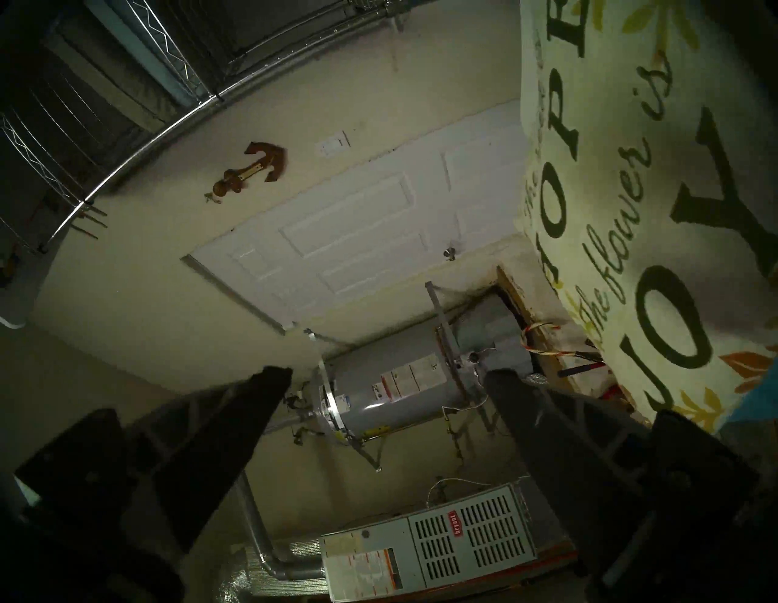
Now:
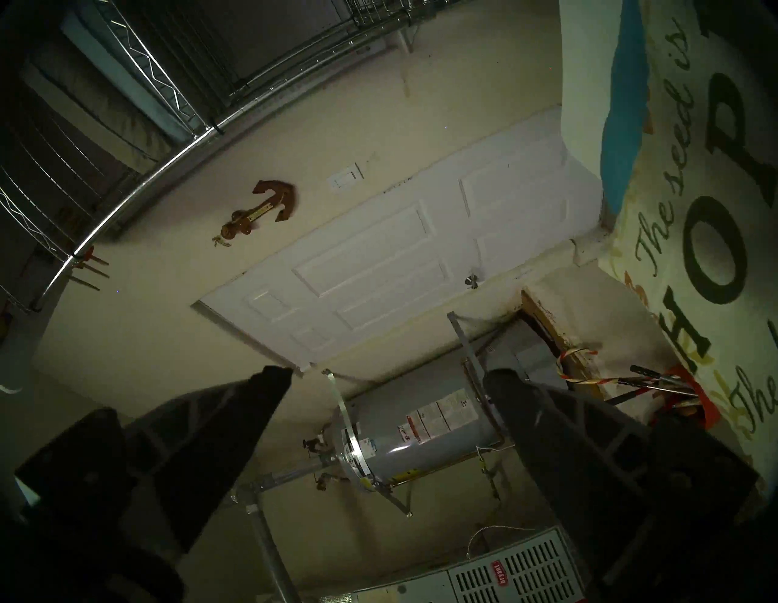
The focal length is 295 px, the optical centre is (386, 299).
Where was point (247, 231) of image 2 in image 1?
[237, 190]
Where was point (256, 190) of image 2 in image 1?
[247, 151]
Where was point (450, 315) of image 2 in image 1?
[427, 285]
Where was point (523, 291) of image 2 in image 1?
[498, 267]
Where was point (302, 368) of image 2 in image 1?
[285, 326]
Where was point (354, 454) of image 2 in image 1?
[330, 409]
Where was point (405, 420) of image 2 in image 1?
[379, 380]
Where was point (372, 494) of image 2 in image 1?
[345, 448]
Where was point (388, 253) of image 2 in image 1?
[371, 220]
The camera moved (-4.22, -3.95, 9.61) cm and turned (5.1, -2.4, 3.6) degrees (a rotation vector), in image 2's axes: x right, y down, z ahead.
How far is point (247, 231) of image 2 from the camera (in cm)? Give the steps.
In image 1: (237, 190)
Lens distortion: small
Corrected for the turn = (237, 190) rotated by (-5.1, 2.4, -3.6) degrees = (250, 229)
Parallax in x = 250 − 247 = 3 px, too small to triangulate
Estimated depth ≈ 102.7 cm
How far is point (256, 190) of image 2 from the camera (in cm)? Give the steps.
In image 1: (247, 151)
Lens distortion: too large to triangulate
Estimated depth ≈ 95.2 cm
